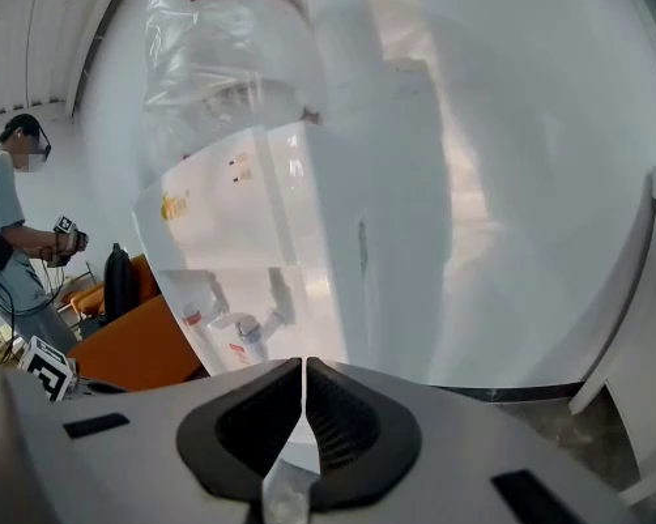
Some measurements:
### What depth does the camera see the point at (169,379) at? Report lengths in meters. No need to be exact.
roughly 0.62 meters

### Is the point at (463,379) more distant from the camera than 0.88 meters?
no

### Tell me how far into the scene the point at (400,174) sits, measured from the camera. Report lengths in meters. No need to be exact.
roughly 0.38 meters

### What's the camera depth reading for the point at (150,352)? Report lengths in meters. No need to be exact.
roughly 0.57 meters

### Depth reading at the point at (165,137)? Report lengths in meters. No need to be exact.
roughly 0.65 meters

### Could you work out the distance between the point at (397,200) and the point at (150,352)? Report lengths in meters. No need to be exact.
roughly 1.00 meters

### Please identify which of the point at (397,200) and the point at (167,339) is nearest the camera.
the point at (397,200)

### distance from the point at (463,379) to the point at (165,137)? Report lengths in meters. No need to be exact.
roughly 1.54 meters

